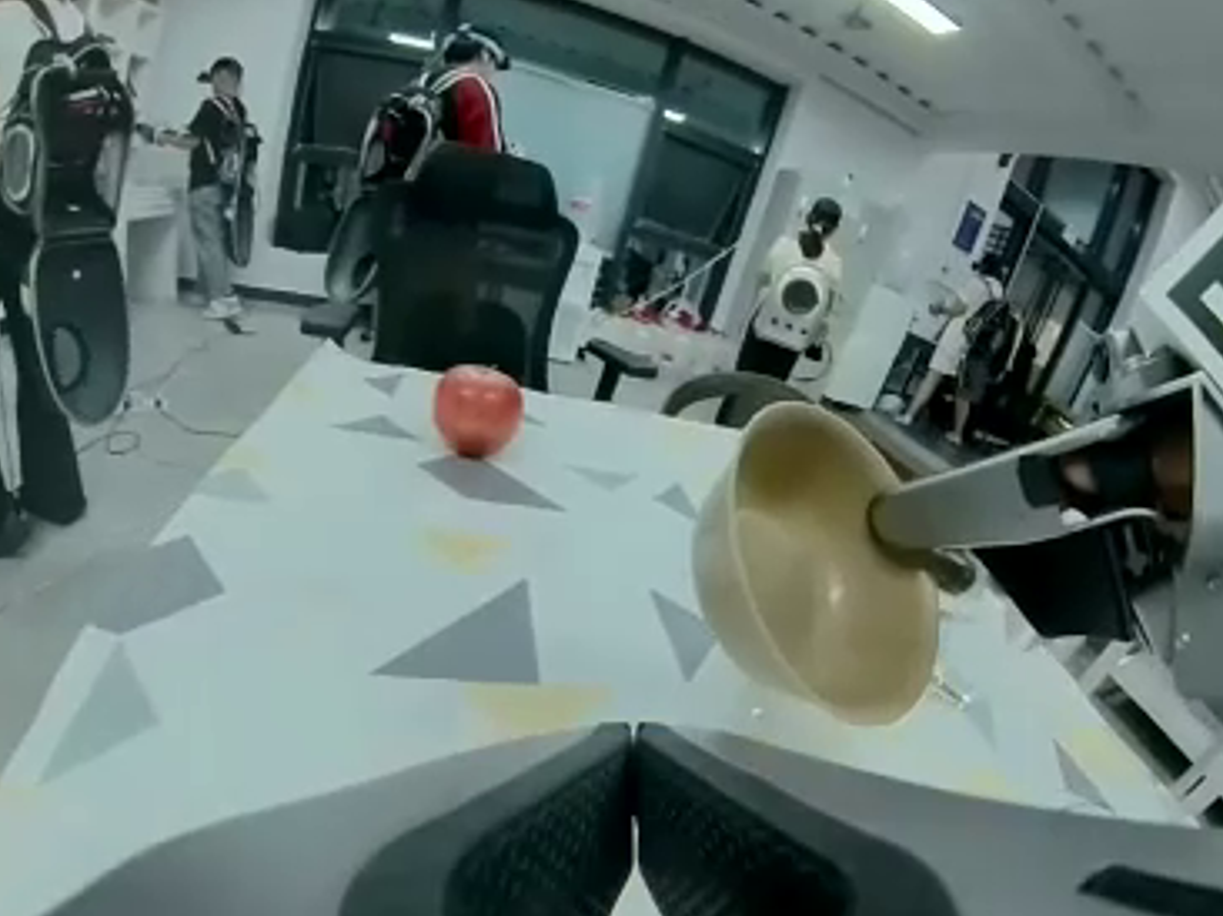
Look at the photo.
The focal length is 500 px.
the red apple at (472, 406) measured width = 7 cm
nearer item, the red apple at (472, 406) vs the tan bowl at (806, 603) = the tan bowl
